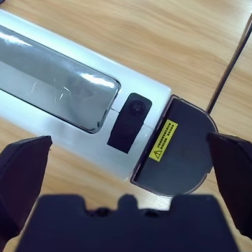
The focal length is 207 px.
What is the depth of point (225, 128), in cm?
38.3
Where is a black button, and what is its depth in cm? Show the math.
Pixel: (129, 121)
Edges: (115, 148), (142, 96)
Span in pixels = √((142 - 115)² + (148 - 96)²) = 59 px
Real span ≈ 4.8 cm
Distance = focal length · real span / span in pixels = 207 · 4.8 / 59 = 16.8 cm
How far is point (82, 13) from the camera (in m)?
0.40
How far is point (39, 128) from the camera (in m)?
0.19
